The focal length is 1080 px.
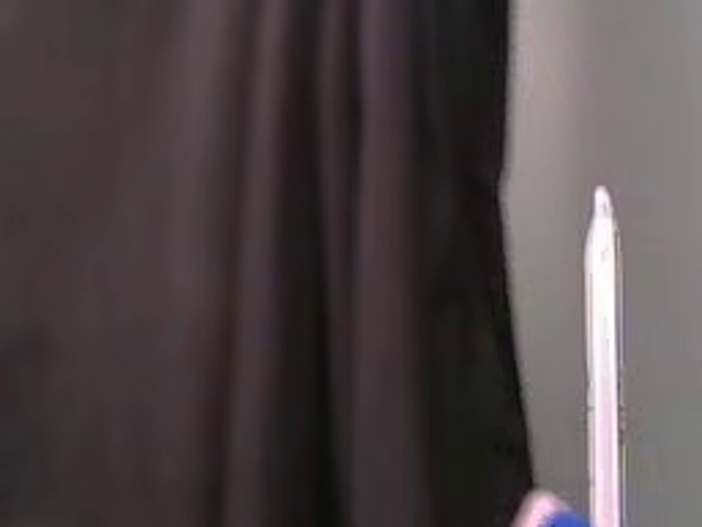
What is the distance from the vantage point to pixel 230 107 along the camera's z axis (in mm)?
1229

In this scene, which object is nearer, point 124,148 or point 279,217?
point 279,217

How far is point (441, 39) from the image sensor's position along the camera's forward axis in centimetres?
109.2

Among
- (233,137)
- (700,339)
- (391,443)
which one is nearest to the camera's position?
(391,443)

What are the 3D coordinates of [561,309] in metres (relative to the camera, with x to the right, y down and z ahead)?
(0.267, 0.059, 1.350)

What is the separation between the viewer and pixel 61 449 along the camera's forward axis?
1.270 meters

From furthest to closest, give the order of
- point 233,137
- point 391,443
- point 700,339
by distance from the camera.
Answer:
1. point 233,137
2. point 700,339
3. point 391,443

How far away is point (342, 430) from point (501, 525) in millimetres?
200

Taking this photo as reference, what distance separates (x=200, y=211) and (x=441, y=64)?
32.7cm

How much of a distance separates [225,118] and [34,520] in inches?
19.41

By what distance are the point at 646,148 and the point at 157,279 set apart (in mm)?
565

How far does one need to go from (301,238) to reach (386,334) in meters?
0.177

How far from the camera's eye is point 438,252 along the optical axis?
1083 mm

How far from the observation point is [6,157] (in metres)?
1.282

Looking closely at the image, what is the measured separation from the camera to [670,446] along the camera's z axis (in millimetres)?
1130

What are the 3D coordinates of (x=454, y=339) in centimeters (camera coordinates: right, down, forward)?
(10.8, 7.8, 110.6)

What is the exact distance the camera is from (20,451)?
4.181 feet

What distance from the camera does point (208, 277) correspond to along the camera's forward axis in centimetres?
122.7

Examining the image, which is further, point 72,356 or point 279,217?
point 72,356

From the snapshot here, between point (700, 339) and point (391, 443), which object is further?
point (700, 339)

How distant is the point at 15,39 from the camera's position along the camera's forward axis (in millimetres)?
1282

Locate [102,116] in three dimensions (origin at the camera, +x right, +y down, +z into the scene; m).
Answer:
(-0.275, -0.168, 1.281)

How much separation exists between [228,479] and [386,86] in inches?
16.90
